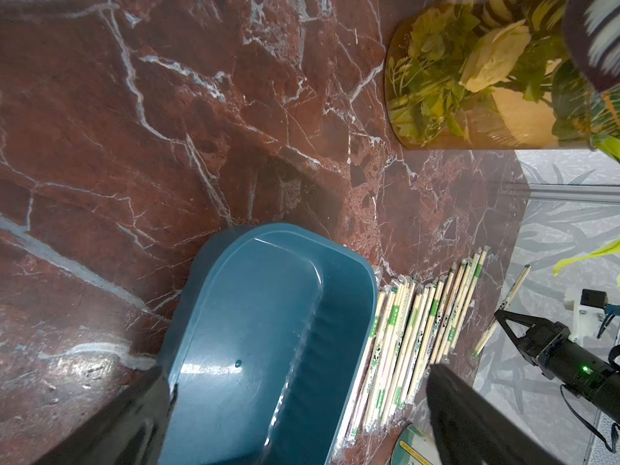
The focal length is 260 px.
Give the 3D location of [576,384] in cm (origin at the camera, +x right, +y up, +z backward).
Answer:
(38.1, -20.5, -39.5)

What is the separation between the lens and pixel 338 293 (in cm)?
26.4

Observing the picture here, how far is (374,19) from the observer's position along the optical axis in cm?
27.2

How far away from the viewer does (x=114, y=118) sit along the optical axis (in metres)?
0.151

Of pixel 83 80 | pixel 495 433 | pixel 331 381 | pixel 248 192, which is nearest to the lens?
pixel 495 433

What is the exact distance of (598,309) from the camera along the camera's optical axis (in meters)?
0.428

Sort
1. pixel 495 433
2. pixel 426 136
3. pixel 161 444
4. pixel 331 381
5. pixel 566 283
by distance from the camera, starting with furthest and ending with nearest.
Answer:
pixel 566 283 → pixel 426 136 → pixel 331 381 → pixel 161 444 → pixel 495 433

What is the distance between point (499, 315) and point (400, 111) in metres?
0.432

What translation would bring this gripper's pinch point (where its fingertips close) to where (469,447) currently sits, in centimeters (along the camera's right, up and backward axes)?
(5.0, -0.7, 1.9)

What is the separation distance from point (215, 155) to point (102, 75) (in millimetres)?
75

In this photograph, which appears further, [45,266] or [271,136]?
[271,136]

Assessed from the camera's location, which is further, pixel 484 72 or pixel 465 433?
pixel 484 72

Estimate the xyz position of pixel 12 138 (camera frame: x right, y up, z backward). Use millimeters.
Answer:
(-153, 45, -126)

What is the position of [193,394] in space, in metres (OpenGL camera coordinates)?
(-0.094, -0.122, -0.205)

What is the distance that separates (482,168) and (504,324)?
0.893 ft

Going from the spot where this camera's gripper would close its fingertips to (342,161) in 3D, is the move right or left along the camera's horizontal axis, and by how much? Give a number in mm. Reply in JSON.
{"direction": "right", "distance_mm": 38}

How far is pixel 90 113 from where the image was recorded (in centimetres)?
14.4

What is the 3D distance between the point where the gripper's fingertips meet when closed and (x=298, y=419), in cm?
20.9

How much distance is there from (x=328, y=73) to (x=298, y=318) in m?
0.224

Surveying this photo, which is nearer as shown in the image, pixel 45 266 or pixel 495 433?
pixel 495 433

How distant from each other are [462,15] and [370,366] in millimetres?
380

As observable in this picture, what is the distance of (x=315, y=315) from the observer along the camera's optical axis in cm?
27.5

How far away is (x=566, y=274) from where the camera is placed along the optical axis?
2.265 ft

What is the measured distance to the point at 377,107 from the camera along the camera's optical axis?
29.7cm

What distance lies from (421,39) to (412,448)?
548 millimetres

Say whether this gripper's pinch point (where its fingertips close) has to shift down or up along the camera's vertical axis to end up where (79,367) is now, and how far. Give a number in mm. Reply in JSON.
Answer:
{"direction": "down", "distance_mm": 30}

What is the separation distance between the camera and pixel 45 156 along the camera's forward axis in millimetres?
134
